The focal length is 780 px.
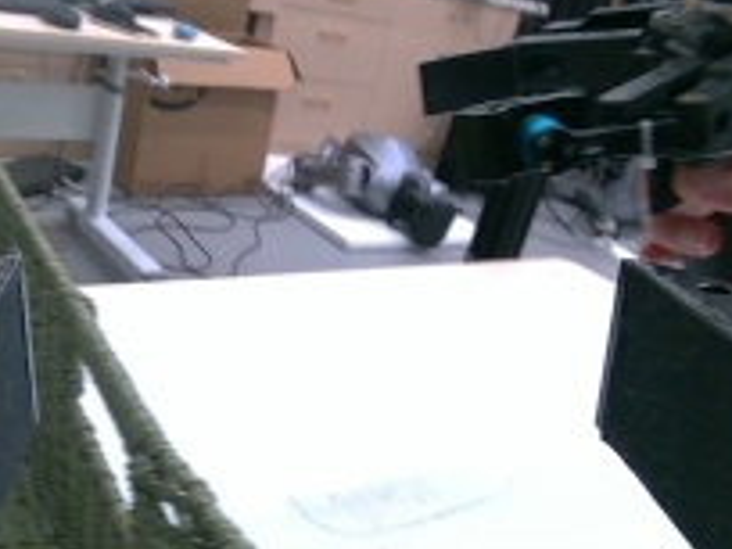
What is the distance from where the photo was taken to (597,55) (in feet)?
1.019

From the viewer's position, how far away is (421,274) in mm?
727

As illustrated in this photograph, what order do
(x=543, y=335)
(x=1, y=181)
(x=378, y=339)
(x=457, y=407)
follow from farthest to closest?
1. (x=543, y=335)
2. (x=378, y=339)
3. (x=457, y=407)
4. (x=1, y=181)

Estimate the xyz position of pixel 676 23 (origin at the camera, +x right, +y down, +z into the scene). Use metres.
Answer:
(0.106, -0.087, 0.289)

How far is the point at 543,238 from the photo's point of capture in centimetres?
337.9

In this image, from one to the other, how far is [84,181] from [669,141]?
2.511 m

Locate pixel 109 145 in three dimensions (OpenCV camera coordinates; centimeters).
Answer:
(-69.3, -35.0, 202.4)

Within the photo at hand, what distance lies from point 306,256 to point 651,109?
2.228m

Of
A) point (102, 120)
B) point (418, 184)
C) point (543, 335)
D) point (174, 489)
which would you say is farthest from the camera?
point (418, 184)

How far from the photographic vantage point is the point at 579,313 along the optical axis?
0.735 m

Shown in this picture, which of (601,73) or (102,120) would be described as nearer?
(601,73)

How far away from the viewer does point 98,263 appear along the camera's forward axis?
6.575 feet

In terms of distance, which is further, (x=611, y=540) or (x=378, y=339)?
(x=378, y=339)

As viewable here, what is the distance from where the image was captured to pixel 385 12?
128.86 inches

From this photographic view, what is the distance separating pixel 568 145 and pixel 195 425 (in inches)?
10.41

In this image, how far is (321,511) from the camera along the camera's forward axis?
0.389 meters

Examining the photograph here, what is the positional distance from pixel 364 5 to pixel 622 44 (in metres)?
3.065

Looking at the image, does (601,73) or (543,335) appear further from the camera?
(543,335)

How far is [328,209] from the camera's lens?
9.260 ft

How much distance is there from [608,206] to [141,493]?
12.490ft

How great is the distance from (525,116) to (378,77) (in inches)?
127.44

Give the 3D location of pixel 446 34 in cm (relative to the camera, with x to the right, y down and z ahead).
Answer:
(34.1, -106.2, 352.0)

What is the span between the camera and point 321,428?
1.490ft
